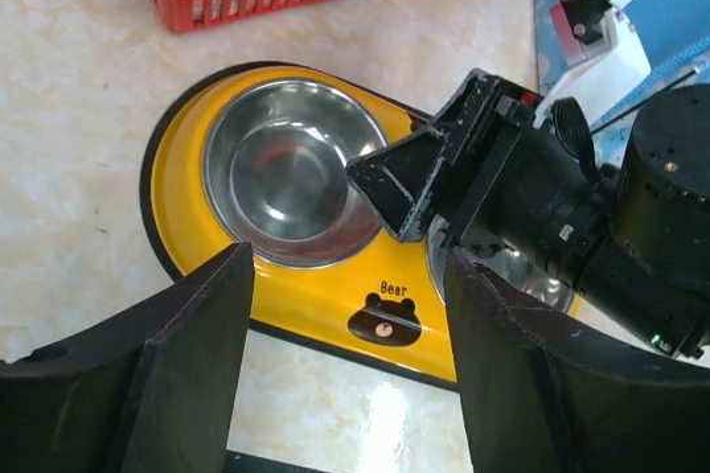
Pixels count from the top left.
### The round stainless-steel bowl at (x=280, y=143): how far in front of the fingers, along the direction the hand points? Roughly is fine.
Around 20 centimetres

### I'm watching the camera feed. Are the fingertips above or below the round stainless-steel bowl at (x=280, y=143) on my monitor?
Below

